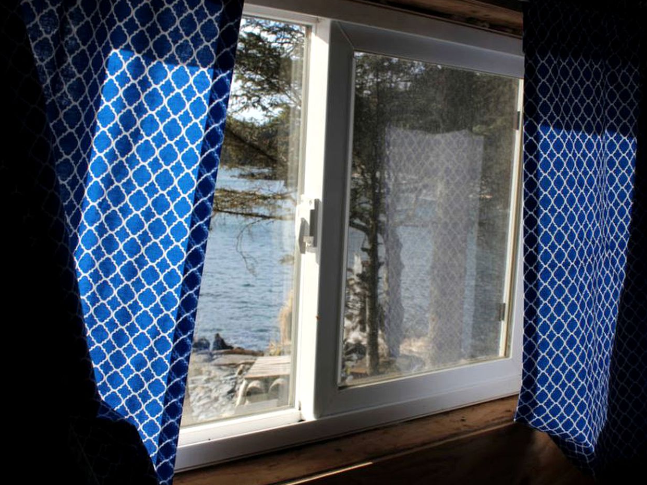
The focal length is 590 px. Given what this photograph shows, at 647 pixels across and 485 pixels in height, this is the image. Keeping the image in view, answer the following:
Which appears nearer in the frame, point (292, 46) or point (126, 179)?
point (126, 179)

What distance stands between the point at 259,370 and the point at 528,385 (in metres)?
0.68

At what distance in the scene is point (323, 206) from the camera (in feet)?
4.64

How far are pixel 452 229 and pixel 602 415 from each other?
2.09ft

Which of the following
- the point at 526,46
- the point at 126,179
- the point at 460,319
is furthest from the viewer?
the point at 460,319

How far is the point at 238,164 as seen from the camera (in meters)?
1.35

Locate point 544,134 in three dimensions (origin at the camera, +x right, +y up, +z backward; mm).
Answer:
(541, 265, -1421)

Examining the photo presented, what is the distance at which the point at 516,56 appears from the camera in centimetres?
169

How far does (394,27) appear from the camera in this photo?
1456 mm

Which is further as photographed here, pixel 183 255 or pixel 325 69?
pixel 325 69

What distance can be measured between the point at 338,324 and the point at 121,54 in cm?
80

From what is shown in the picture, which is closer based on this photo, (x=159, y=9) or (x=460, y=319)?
(x=159, y=9)

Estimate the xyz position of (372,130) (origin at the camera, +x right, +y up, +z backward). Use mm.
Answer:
(126, 287, -1498)

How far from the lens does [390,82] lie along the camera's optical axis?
59.5 inches

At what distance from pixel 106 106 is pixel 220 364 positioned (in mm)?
633

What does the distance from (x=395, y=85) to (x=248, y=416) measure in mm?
911

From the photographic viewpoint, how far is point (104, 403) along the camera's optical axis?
967 mm

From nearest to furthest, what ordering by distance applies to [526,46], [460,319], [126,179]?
[126,179] → [526,46] → [460,319]

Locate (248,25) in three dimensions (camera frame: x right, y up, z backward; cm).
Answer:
(-17, 49, -133)

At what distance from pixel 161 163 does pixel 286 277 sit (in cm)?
51

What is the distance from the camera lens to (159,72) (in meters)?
1.02

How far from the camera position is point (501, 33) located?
1.65 meters

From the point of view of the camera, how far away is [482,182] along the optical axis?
173 cm
